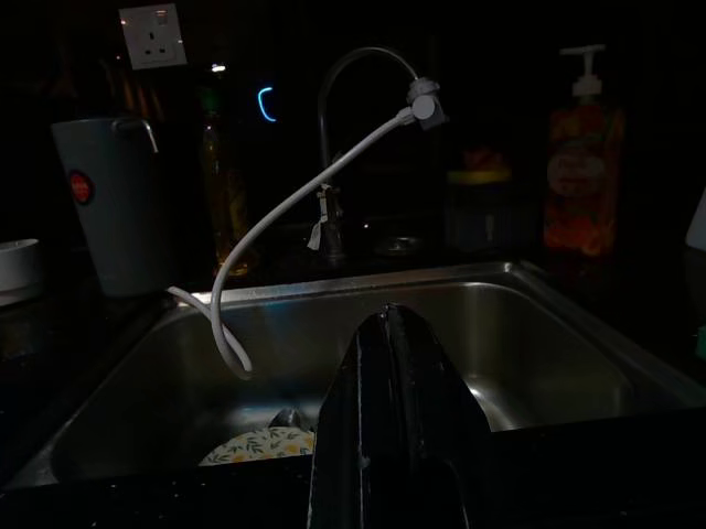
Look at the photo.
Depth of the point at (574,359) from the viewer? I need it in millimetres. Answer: 467 millimetres
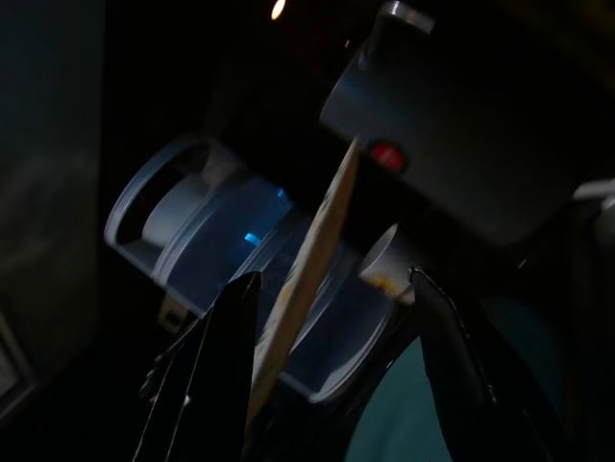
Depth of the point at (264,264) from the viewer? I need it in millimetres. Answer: 536 millimetres
